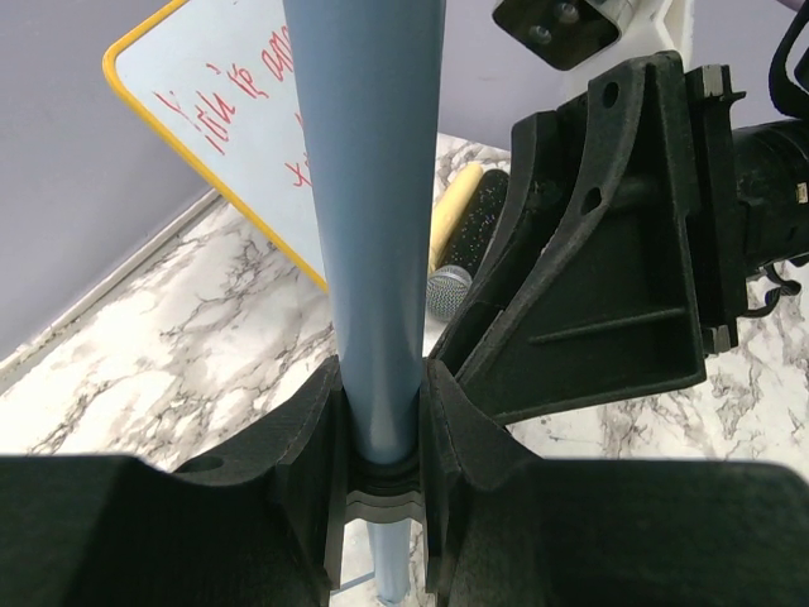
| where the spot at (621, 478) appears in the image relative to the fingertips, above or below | Below. |
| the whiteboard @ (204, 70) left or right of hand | Left. |
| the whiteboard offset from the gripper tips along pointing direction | 31.8 centimetres. |
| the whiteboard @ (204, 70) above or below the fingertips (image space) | Above. |
